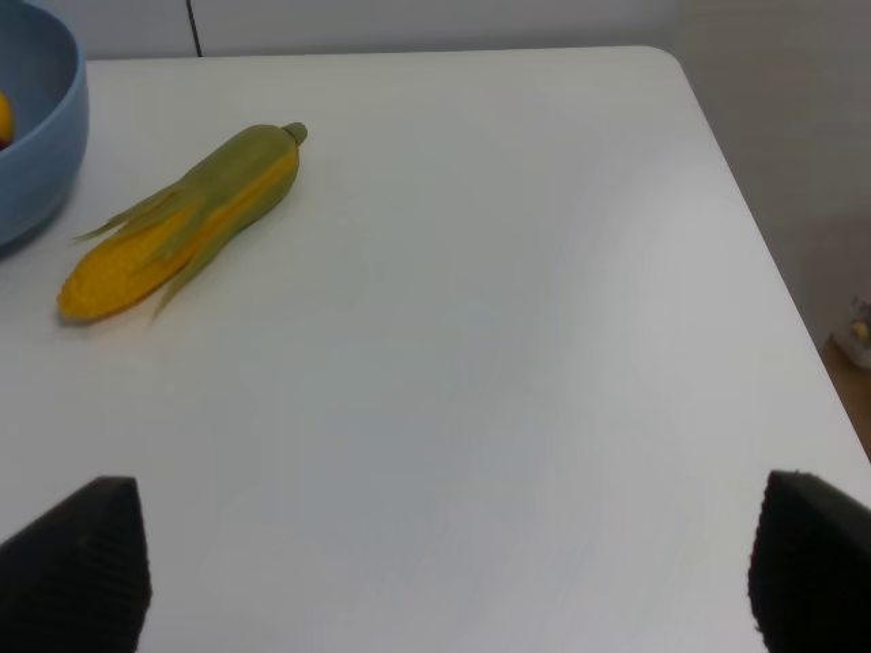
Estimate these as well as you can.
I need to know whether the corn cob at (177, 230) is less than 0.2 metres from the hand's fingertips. No.
